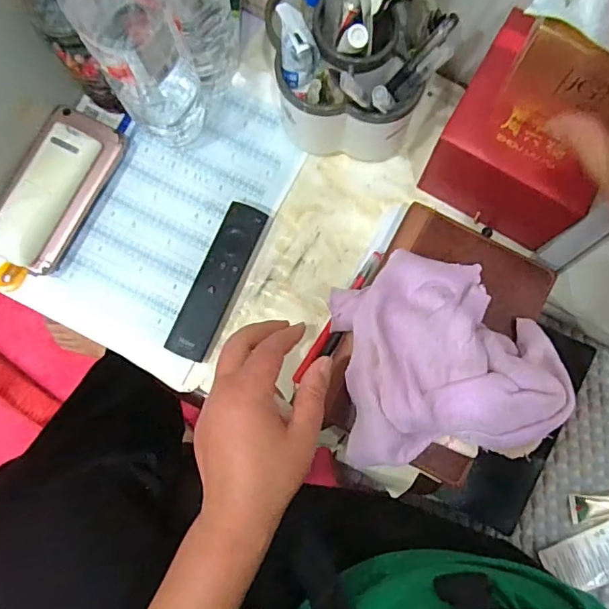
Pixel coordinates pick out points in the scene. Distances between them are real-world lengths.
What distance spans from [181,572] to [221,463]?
69 mm

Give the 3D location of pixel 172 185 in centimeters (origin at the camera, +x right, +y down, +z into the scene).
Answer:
(-12.6, -11.4, 50.9)

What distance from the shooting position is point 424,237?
0.447m

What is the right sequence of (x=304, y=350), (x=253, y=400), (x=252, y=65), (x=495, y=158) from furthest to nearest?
1. (x=252, y=65)
2. (x=304, y=350)
3. (x=495, y=158)
4. (x=253, y=400)

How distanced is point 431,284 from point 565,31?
18.7 cm

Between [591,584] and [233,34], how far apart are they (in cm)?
68.2

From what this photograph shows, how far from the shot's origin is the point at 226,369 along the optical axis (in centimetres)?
34.7

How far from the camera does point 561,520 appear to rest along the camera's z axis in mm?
530

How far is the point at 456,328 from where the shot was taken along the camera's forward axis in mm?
371

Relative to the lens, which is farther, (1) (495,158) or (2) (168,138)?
(2) (168,138)

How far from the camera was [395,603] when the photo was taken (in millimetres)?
325

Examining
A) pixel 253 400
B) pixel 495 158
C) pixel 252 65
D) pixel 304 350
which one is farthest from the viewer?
pixel 252 65

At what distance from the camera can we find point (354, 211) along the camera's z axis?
0.497 m

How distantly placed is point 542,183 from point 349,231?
0.179 meters

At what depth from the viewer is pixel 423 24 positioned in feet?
1.432

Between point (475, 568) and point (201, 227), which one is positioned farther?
point (201, 227)

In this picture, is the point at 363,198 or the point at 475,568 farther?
the point at 363,198

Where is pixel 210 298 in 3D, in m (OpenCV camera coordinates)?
(-0.084, -0.004, 0.473)

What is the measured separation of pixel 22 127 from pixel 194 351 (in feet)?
0.872

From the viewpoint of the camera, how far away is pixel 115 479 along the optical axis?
1.594 ft

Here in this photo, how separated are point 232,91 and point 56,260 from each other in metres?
0.236

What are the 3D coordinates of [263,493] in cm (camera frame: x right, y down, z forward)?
(-2.4, 11.8, 30.8)

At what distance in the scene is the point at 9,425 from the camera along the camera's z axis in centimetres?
104.3
